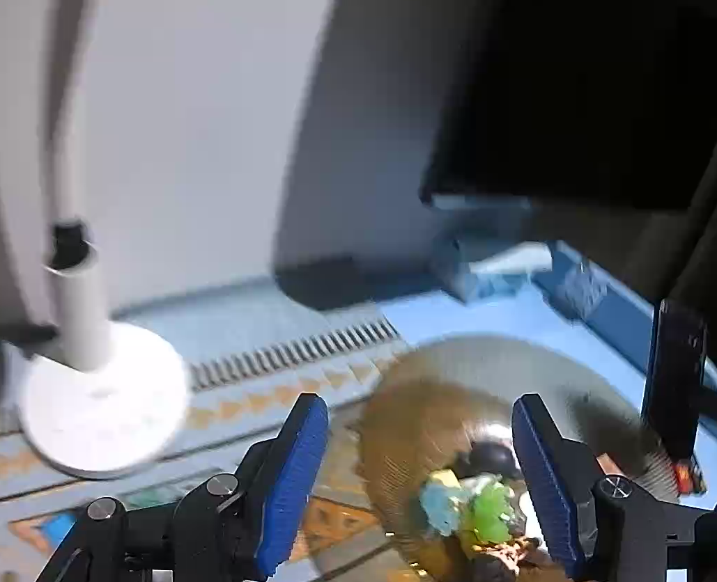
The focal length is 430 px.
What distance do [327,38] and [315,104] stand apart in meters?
0.07

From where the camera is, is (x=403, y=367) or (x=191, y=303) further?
(x=191, y=303)

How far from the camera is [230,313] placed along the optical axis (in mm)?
438

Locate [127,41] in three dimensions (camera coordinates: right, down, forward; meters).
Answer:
(-0.185, -0.188, 0.253)

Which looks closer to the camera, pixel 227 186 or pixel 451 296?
pixel 227 186

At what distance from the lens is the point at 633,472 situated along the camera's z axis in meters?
0.30

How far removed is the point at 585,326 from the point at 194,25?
625mm

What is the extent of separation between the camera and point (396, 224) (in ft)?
1.73

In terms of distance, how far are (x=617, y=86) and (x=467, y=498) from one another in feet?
1.62

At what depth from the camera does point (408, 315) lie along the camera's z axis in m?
0.51

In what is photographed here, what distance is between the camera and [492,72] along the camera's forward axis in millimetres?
323

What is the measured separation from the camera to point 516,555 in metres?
0.23

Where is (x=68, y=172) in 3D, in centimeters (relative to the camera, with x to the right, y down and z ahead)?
(-19.7, -7.8, 23.1)

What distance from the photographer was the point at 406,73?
1.317ft

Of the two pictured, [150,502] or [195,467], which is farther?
[195,467]

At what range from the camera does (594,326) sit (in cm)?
56.9

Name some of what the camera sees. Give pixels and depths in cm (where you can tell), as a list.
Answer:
- white desk lamp (100,406): 29.0 cm
- black phone (675,379): 33.5 cm
- ribbed amber glass bowl (407,427)

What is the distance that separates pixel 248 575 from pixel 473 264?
51.6 cm
